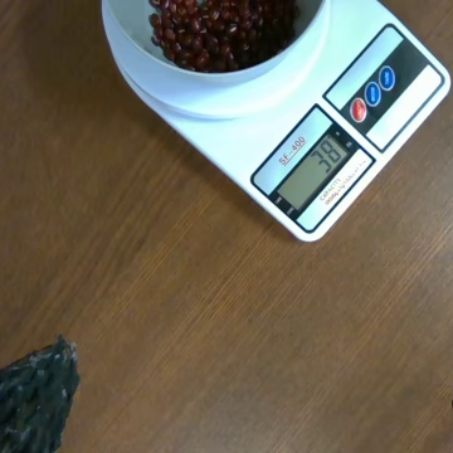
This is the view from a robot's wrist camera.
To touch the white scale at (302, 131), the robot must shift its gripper 1.9cm to the right, 1.0cm up and 20.0cm forward.
